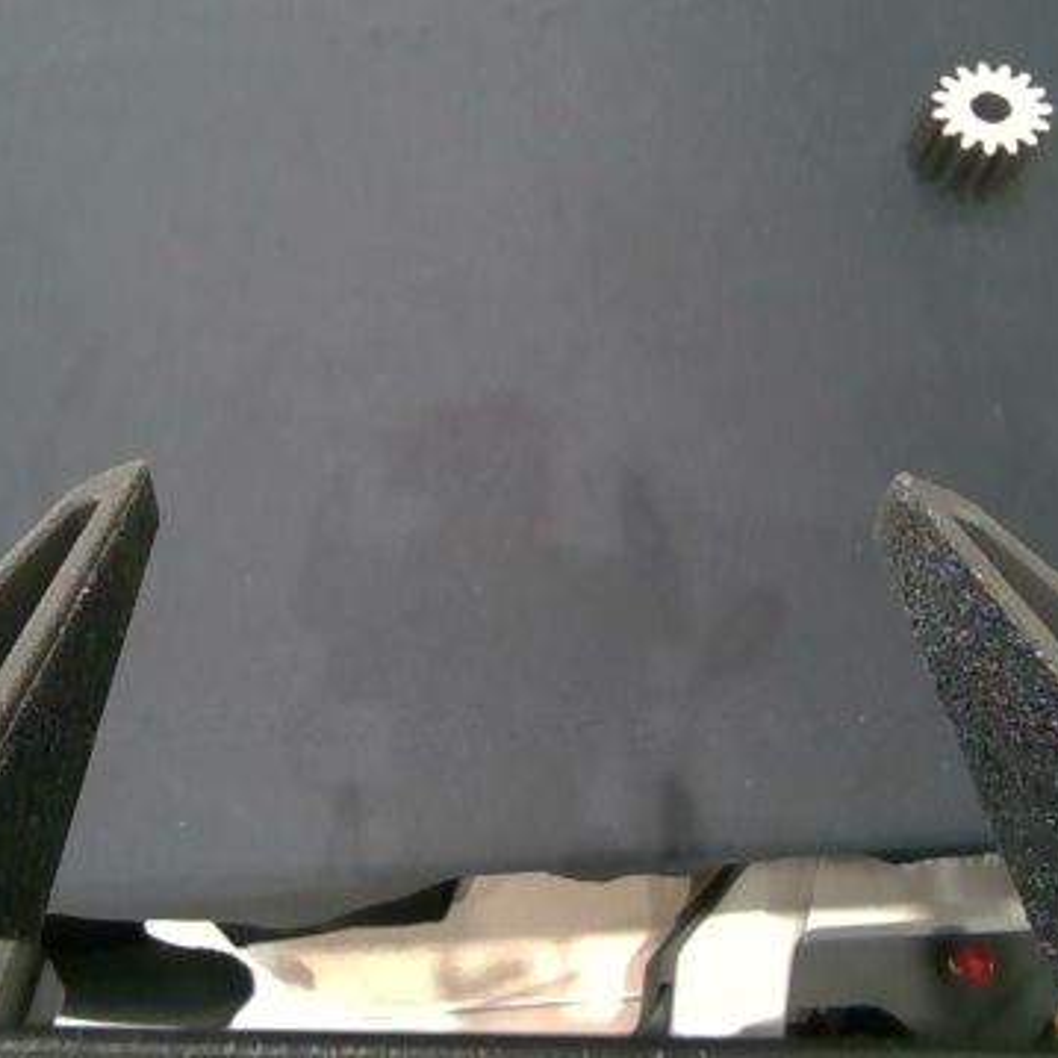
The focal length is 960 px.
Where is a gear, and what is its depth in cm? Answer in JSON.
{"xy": [985, 119], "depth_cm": 36.2}
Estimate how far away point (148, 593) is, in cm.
34.5
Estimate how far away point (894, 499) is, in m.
0.122
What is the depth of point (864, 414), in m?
0.345
